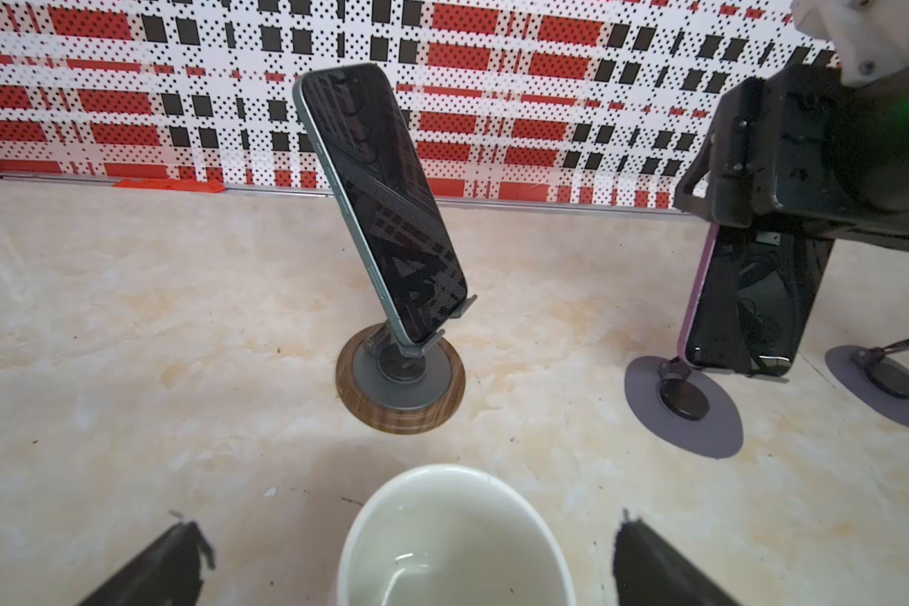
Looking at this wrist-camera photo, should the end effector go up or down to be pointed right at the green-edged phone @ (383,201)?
It's up.
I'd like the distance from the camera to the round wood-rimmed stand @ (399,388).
Depth: 29.6 centimeters.
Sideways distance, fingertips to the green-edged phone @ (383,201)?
From here, 1.2 centimeters left.
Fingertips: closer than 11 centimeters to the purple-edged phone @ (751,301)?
No
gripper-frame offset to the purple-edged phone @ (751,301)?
The fingertips will meet the purple-edged phone @ (751,301) after a gripper-frame move of 20.9 centimeters right, 3.0 centimeters down and 17.0 centimeters forward.
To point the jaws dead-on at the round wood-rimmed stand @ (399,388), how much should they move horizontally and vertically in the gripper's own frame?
Move 0.3 centimeters left and 9.5 centimeters down.
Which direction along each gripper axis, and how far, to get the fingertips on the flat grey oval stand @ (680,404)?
It's 20.5 centimeters right, 12.1 centimeters down and 19.2 centimeters forward.
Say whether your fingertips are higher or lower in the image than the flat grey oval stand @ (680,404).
In the image, the fingertips appear lower than the flat grey oval stand @ (680,404).
